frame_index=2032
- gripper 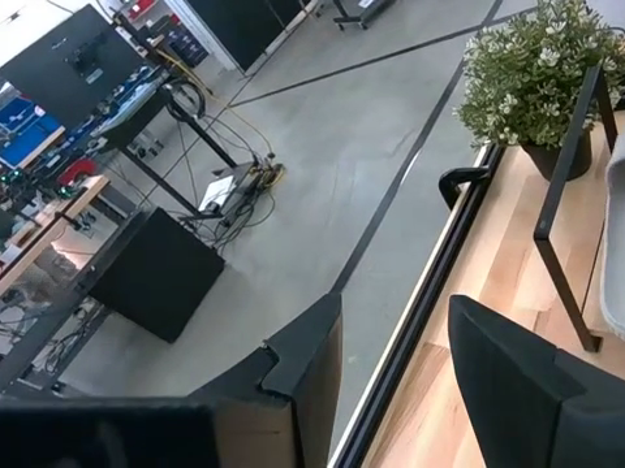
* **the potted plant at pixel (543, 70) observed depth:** 1.3 feet.
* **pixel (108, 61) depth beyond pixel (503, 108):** 7.1 feet.
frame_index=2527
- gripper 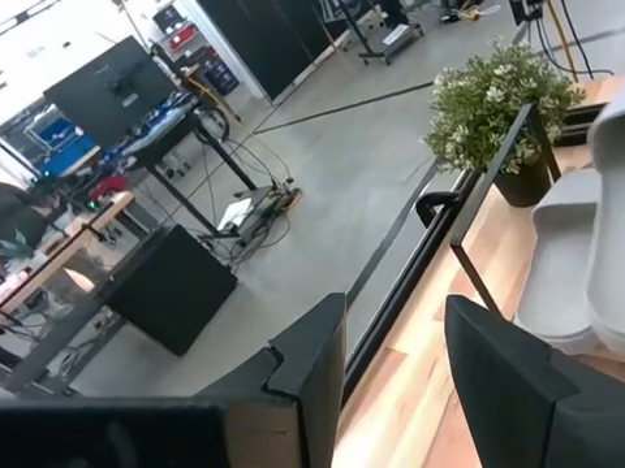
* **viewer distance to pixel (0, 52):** 13.8 feet.
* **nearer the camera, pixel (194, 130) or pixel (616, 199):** Pixel (616, 199).
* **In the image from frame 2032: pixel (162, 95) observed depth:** 9.1 feet.
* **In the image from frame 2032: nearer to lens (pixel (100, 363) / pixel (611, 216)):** Pixel (611, 216).
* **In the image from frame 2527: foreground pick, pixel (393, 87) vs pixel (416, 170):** Pixel (416, 170).
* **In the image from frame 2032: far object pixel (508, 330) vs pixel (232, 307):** Pixel (232, 307).
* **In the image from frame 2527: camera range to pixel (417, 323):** 1.8 feet.
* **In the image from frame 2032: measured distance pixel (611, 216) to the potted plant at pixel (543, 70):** 0.5 feet.
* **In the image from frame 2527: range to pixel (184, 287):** 8.5 feet.
